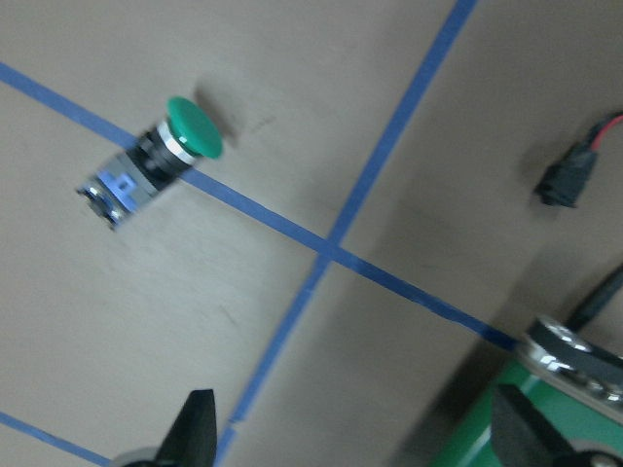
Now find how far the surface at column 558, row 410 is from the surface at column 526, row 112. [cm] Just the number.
16.8

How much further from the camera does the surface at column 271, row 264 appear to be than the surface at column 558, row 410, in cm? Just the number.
5.6

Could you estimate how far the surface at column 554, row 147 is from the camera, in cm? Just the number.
27.0

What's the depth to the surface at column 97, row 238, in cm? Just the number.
29.5

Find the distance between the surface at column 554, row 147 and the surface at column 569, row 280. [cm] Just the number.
8.9

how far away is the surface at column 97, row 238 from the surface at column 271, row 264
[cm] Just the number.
11.4

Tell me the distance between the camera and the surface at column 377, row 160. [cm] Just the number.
27.5

